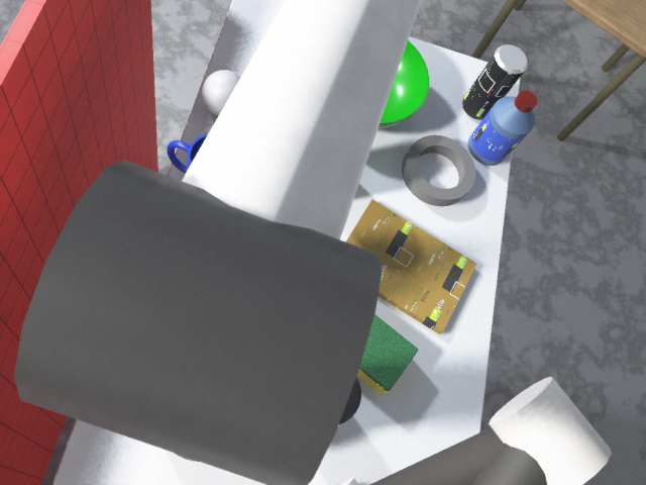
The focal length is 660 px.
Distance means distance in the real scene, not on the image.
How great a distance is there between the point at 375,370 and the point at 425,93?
43.7cm

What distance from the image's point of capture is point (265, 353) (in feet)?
0.654

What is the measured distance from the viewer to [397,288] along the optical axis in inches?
36.91

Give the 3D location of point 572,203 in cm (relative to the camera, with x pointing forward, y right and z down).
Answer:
(208.3, 78.8, -12.3)

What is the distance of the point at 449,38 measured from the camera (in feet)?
7.356

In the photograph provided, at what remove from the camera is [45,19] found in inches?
30.46

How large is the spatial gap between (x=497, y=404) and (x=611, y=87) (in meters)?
0.965

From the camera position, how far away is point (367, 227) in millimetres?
965

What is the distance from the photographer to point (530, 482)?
44.3 centimetres

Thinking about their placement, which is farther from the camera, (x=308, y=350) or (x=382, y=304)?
(x=382, y=304)

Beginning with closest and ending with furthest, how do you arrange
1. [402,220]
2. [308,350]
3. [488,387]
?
[308,350] → [402,220] → [488,387]

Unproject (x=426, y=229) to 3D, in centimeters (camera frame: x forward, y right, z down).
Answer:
(99.8, 15.6, -1.9)

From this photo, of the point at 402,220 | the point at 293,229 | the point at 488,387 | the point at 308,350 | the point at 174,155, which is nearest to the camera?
the point at 308,350

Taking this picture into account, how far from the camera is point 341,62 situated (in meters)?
0.291

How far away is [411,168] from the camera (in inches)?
39.63

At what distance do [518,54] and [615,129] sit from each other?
1431 mm

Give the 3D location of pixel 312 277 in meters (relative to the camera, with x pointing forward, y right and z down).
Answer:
(0.212, -0.003, 0.011)

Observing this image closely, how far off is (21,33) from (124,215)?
0.637 meters

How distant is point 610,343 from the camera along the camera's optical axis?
6.291 ft

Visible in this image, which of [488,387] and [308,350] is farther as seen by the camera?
[488,387]

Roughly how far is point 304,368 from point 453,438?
2.432ft

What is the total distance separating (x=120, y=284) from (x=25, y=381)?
4.5cm
